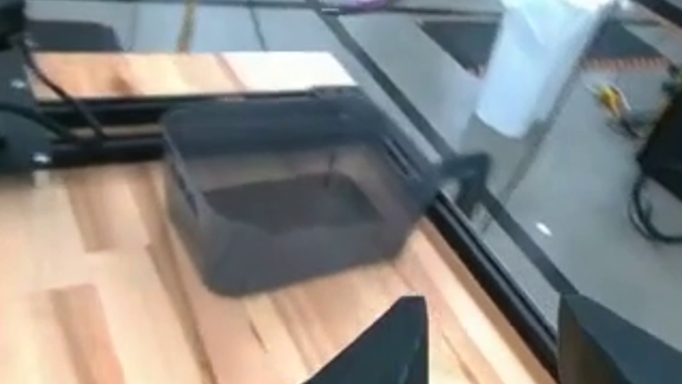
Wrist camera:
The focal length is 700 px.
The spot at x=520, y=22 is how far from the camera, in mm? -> 2296 mm
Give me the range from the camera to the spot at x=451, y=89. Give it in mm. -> 2729 mm
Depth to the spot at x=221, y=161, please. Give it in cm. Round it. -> 61 cm
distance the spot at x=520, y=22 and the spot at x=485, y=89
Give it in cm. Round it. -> 31 cm
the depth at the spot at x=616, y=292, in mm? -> 1948 mm
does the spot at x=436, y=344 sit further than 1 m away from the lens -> no
